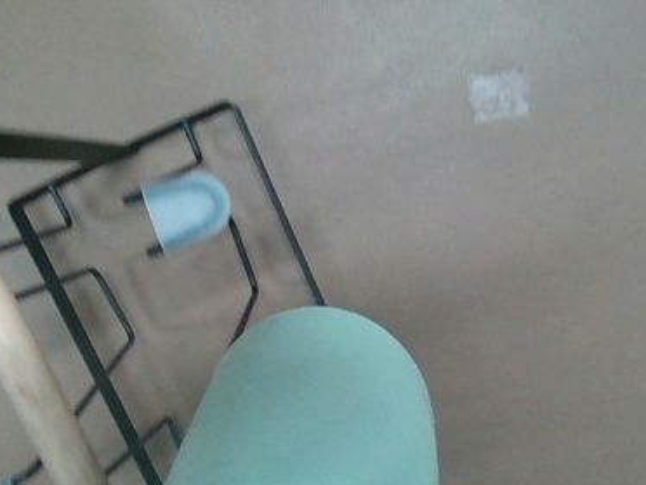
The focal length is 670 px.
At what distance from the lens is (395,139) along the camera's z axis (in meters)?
0.35

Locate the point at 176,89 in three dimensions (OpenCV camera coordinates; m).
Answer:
(-0.076, -0.079, 0.358)

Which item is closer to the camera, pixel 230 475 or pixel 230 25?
pixel 230 475

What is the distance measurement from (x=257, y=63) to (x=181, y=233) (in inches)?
5.64

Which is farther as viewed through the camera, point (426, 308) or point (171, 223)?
point (426, 308)

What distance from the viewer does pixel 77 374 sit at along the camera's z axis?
38.2 cm

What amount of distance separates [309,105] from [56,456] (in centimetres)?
22.1

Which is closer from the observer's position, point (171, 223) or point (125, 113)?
point (171, 223)

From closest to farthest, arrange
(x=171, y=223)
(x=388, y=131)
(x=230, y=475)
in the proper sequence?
(x=230, y=475)
(x=171, y=223)
(x=388, y=131)

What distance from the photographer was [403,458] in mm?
138

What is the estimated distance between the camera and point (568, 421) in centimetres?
35.9

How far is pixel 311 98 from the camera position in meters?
0.35

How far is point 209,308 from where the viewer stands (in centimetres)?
37.0

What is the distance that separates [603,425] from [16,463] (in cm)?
33.6

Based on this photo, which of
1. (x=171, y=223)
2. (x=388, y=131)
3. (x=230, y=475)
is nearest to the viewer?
(x=230, y=475)

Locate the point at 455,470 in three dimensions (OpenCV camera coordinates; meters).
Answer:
(0.074, 0.128, 0.367)

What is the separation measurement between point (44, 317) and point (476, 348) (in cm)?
24.1

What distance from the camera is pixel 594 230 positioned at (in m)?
0.35

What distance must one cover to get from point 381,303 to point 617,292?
0.12 metres

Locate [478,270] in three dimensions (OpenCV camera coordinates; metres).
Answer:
(0.083, 0.015, 0.354)

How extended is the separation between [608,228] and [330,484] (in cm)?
27.6

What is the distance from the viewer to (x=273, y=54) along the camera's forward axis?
35.2cm

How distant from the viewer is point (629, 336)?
35.1cm
